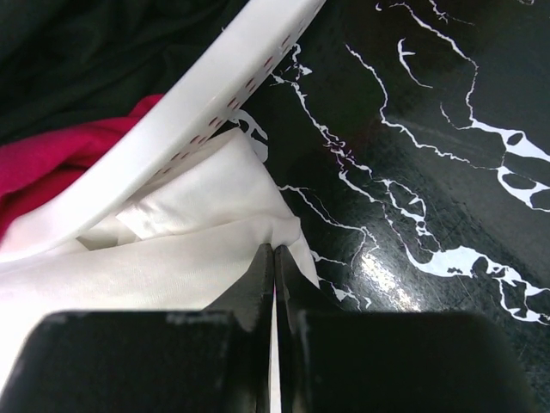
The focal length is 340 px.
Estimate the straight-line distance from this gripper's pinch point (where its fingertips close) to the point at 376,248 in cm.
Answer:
5.3

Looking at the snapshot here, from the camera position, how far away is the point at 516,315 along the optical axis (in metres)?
0.158

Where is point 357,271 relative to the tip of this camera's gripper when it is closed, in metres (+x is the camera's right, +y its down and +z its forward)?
(0.041, 0.011, 0.019)

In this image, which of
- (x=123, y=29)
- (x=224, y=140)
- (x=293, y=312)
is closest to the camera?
(x=293, y=312)

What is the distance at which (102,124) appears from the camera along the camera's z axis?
10.7 cm

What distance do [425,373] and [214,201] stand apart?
0.123m

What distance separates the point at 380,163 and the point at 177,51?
0.338 feet

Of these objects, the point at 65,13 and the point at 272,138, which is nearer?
the point at 65,13

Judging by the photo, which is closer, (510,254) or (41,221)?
(41,221)

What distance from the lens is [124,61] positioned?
10.9cm

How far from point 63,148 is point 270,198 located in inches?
3.19

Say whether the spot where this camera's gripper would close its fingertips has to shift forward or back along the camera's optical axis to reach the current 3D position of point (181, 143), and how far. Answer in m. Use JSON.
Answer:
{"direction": "back", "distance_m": 0.059}

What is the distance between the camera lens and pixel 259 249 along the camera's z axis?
141mm

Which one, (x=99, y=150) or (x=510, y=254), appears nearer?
(x=99, y=150)

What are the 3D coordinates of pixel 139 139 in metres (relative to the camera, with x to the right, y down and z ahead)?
(-0.037, -0.019, 0.090)

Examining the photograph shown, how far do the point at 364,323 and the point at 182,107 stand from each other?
74mm

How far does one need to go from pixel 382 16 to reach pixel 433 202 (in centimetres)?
9.4

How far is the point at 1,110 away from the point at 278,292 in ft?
0.312

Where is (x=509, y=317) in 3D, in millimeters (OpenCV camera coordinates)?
(110, 51, 159)

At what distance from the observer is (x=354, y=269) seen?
0.168 m

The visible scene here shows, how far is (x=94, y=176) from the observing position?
0.092 meters

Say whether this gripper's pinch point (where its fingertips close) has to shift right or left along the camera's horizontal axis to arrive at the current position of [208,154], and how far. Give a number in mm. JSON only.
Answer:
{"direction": "left", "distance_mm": 28}

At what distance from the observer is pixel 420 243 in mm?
163

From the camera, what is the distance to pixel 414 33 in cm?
16.0

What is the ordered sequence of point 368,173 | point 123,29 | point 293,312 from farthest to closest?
point 368,173 > point 123,29 > point 293,312

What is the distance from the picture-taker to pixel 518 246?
0.515 ft

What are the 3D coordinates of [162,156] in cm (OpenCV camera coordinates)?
(-3.1, -1.5, 9.0)
